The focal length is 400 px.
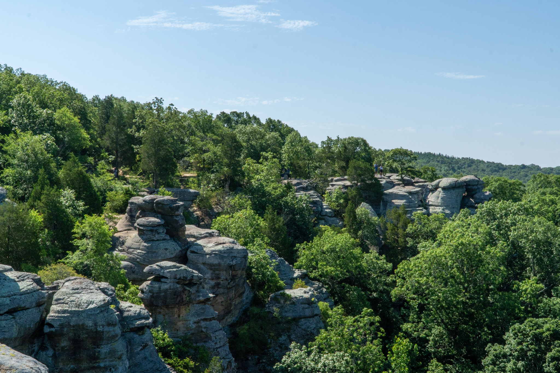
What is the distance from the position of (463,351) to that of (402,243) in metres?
25.7

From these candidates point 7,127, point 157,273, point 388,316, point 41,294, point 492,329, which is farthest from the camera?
point 7,127

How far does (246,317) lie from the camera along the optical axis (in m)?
39.1

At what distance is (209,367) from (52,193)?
79.2ft

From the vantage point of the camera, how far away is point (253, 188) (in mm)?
64188

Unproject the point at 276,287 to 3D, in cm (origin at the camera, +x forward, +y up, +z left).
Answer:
(4191, -1059, 36)

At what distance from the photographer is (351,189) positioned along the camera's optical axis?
255 ft

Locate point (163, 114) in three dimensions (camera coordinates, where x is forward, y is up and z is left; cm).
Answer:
(7712, 1389, 2246)

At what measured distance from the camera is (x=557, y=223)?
65.6m

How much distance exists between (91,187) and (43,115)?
2719 cm

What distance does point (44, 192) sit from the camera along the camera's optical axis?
40.1 metres

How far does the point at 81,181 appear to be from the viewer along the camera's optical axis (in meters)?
46.2

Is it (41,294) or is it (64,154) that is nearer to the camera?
(41,294)

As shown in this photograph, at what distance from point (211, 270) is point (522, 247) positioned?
3611 centimetres

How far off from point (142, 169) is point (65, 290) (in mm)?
41103

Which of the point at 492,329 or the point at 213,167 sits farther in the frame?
the point at 213,167

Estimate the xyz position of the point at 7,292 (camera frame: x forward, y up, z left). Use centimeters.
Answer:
(1905, -506, 1298)

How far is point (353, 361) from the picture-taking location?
1134 inches

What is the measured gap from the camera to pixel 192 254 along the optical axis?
123 feet

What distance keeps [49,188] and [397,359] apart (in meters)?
37.1

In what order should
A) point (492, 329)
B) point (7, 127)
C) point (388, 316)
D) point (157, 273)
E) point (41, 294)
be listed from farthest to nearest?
point (7, 127) > point (388, 316) > point (492, 329) > point (157, 273) > point (41, 294)

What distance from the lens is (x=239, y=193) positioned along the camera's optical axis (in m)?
62.8
